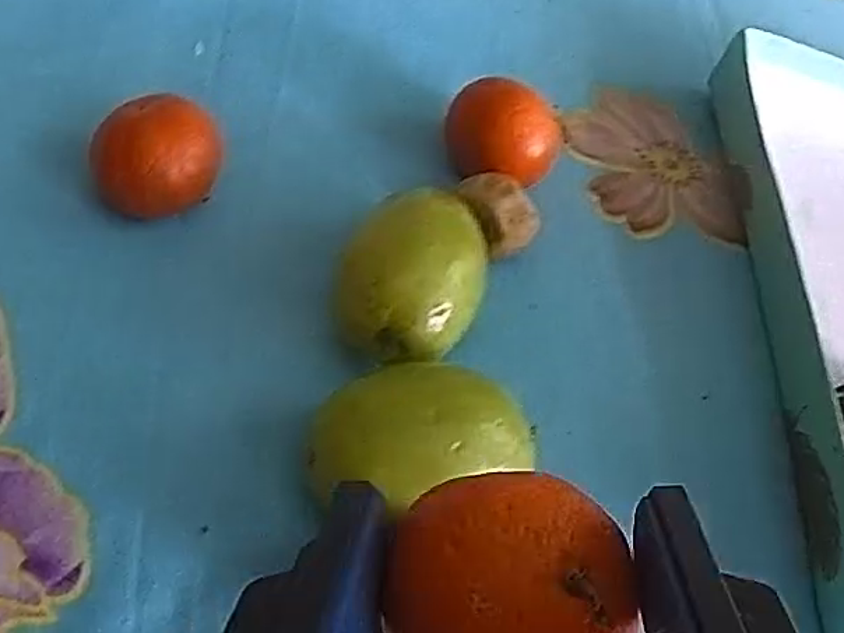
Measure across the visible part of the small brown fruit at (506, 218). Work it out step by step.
Actual span ≈ 2.4 cm
Endpoints: (483, 173), (522, 248)
Span in pixels = √((522 − 483)² + (248 − 173)²) = 85 px
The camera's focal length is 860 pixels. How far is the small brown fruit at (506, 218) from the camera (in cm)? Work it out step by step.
Distance from the camera = focal length × actual span ÷ span in pixels = 860 × 2.4 ÷ 85 = 24.3 cm
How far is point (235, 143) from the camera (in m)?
0.24
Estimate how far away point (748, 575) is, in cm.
21.3
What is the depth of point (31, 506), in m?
0.16
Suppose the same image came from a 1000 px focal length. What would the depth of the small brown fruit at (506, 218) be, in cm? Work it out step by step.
Distance from the camera = focal length × actual span ÷ span in pixels = 1000 × 2.4 ÷ 85 = 28.2 cm
